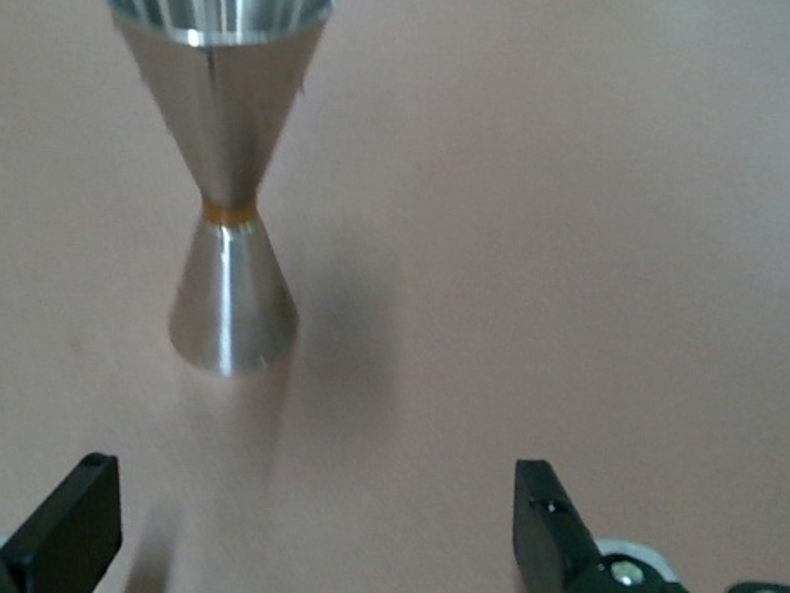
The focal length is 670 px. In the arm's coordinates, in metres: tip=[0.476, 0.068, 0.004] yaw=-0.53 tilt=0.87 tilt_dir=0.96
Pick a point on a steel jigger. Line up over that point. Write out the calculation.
Steel jigger: pixel (220, 12)
Where the gripper would land: (318, 498)
Gap right in the image ≈ -0.029 m
Gap up in the image ≈ 0.073 m
Image right, in the arm's axes = (cos(yaw), sin(yaw)) = (cos(-0.53), sin(-0.53)) = (0.863, -0.506)
Image up, in the arm's axes = (-sin(yaw), cos(yaw)) = (0.506, 0.863)
Move = gap right × image right + gap up × image up = -0.029 × (0.863, -0.506) + 0.073 × (0.506, 0.863) = (0.012, 0.078) m
New position = tip + move = (0.476, 0.068) + (0.012, 0.078) = (0.488, 0.146) m
Length of the move = √(0.012² + 0.078²) = 0.079 m
Lined up already (within 0.02 m)? 0.079 ≥ 0.02, so no
